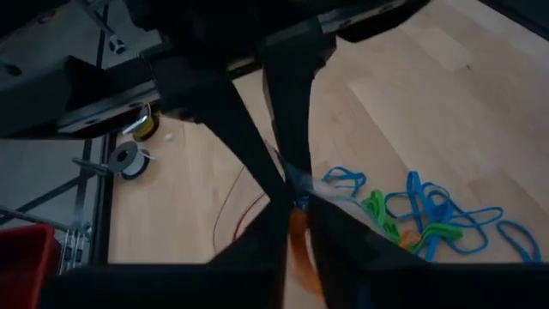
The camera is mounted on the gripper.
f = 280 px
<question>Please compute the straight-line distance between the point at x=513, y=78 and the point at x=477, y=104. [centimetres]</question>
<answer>Approximately 5.8 centimetres.</answer>
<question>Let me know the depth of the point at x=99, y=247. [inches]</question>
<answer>Approximately 17.6 inches.</answer>
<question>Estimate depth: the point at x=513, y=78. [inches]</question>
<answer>Approximately 14.1 inches.</answer>
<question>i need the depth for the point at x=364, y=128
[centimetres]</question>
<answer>Approximately 40.0 centimetres.</answer>
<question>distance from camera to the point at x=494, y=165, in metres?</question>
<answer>Approximately 0.316 metres.</answer>
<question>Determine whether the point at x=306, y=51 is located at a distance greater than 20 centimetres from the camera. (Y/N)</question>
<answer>N.</answer>
